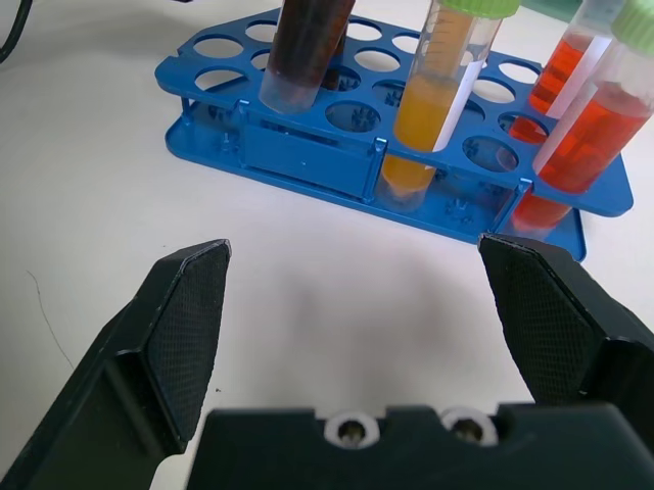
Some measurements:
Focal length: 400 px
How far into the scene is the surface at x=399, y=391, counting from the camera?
I'd estimate 16.2 cm.
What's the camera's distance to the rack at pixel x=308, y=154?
I'd say 20.7 cm.
